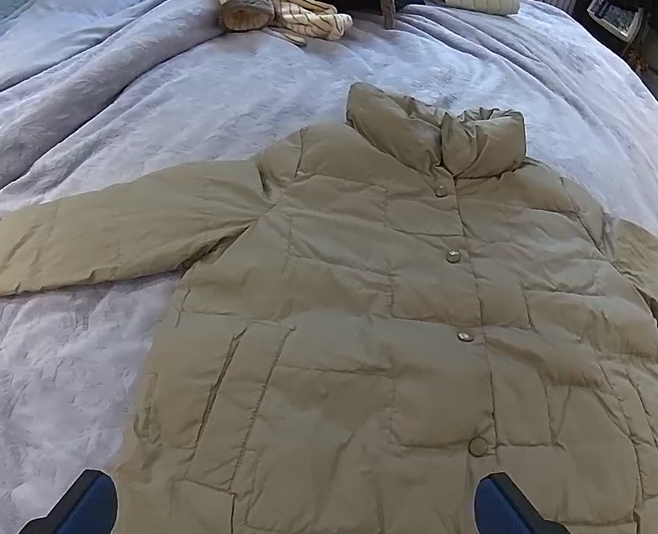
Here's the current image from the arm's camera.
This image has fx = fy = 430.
The distance from the camera to the tan quilted puffer jacket @ (399, 363) comes out to 35.0 centimeters.
From where the picture was taken, the lilac bed @ (10, 398) is about 32.8 centimeters away.
The estimated depth of point (547, 103) from the camera is 73.3 centimeters.
In this image, the depth of point (484, 398) is roughly 33.4 centimeters.
In this photo, of point (573, 460) and point (594, 134), the more distant one is point (594, 134).
